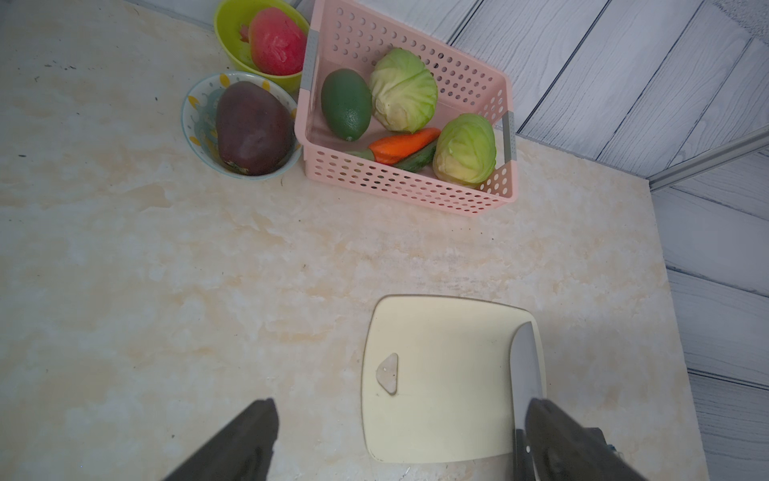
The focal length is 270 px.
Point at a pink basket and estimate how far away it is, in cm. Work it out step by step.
Position in the image: (351, 37)
Opposite edges: (393, 198), (430, 37)
Size in the image = √((430 - 393)² + (198 - 37)²) = 165 px
True size ≈ 21.8 cm
Distance from the camera = focal length · true size / size in the image = 270 · 21.8 / 165 = 35.7 cm
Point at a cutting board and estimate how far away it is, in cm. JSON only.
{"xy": [444, 419], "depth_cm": 35.1}
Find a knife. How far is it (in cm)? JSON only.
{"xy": [524, 361], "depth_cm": 41.7}
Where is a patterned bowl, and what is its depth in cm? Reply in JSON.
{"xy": [201, 101], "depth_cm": 28.7}
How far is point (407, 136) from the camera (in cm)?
39.3
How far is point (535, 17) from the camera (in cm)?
37.3
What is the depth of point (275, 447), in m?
0.282
